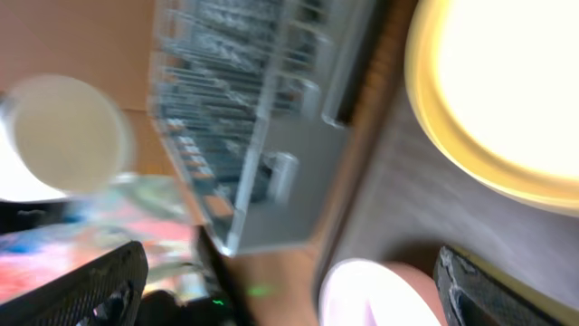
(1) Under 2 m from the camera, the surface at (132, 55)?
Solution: yes
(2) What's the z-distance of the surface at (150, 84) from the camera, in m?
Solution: 0.791
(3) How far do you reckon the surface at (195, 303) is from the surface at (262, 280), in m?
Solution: 0.140
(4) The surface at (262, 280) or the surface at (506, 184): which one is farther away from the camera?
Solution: surface at (262, 280)
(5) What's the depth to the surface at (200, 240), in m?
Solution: 0.631
